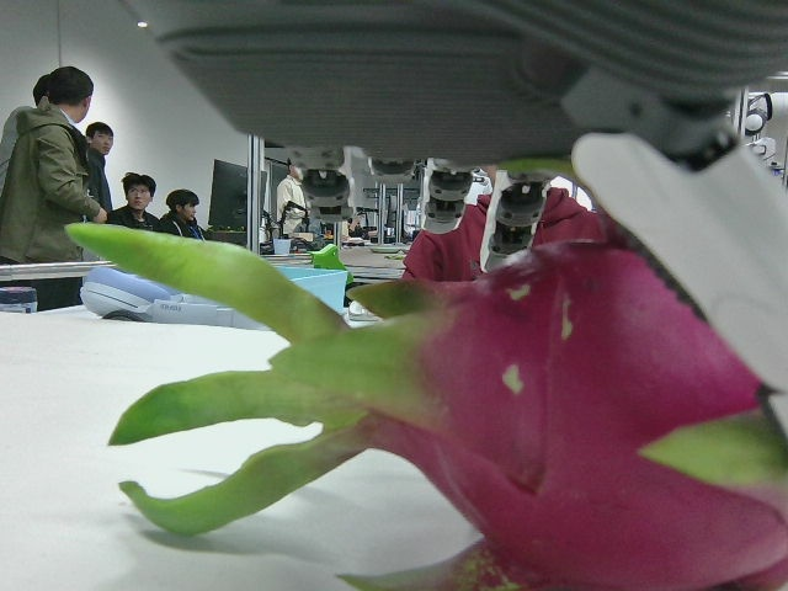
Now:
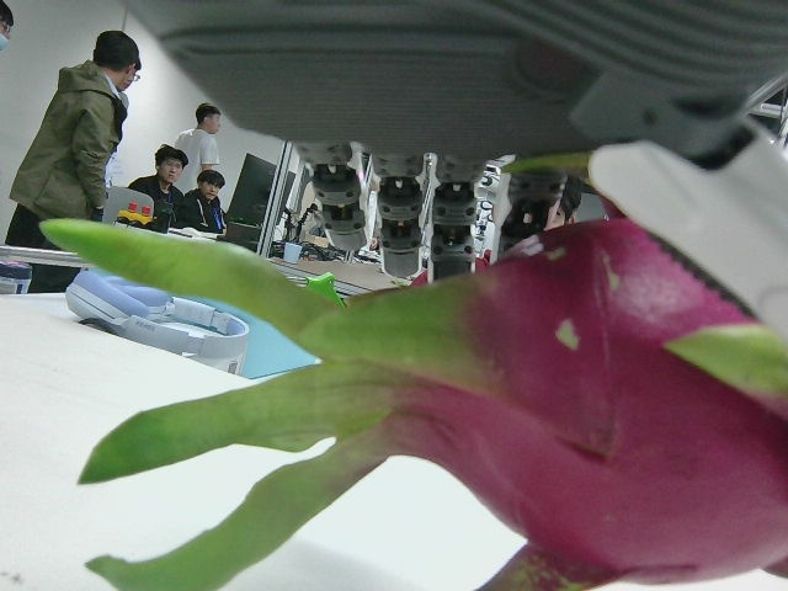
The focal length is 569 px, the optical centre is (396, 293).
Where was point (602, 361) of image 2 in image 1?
moved
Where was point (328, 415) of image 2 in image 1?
moved
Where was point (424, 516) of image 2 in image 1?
hidden
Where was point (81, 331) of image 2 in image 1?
[110, 323]
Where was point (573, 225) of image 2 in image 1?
moved
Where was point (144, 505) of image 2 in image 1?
[238, 434]
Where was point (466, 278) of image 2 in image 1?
moved
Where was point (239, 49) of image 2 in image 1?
on the gripper
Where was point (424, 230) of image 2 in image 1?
hidden
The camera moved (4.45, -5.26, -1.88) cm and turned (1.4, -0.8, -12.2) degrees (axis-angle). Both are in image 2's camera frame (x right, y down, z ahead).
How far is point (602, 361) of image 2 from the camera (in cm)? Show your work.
In image 1: it moved, so can't triangulate
Depth by eye ≈ 9.4 cm
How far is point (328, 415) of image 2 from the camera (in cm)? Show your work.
In image 1: it moved, so can't triangulate
Depth by eye ≈ 12.6 cm
